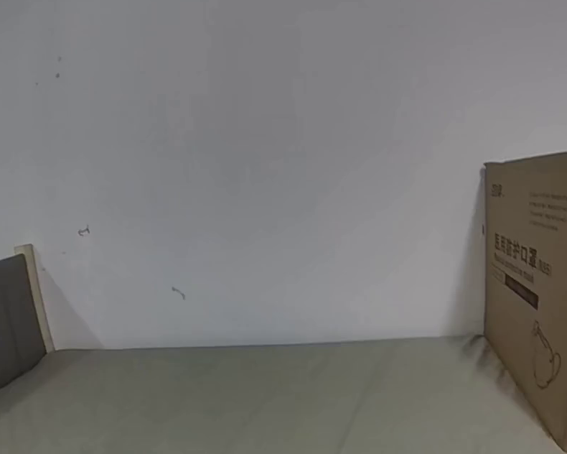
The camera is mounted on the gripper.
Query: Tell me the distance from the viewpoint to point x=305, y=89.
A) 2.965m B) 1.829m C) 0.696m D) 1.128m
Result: D
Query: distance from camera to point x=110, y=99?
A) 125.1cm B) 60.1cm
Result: A
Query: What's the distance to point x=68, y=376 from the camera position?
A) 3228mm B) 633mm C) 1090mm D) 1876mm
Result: C
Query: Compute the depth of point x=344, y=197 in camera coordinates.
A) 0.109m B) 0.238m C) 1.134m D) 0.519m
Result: C
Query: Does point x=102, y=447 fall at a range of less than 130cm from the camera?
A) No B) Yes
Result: B
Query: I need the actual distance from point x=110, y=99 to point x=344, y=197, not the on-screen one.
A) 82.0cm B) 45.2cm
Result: A
